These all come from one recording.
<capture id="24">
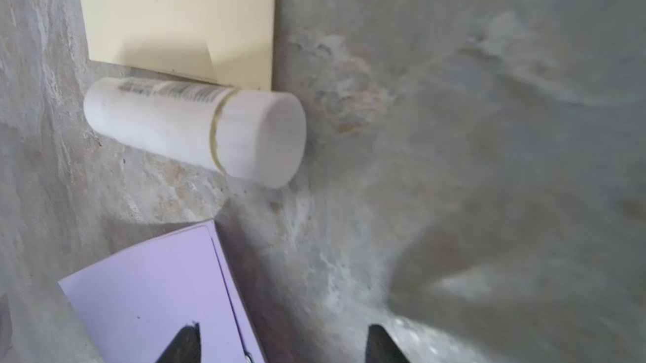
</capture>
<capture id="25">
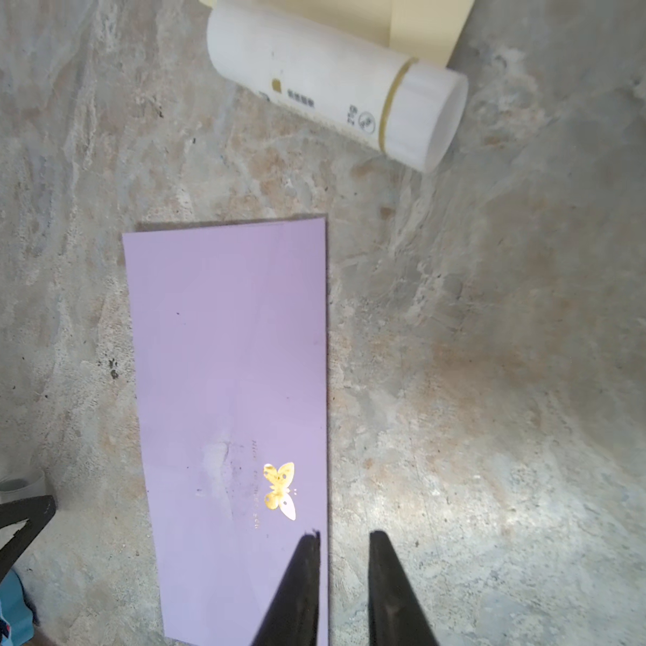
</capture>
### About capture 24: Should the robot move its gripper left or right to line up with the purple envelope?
Left

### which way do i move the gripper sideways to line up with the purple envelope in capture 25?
Left

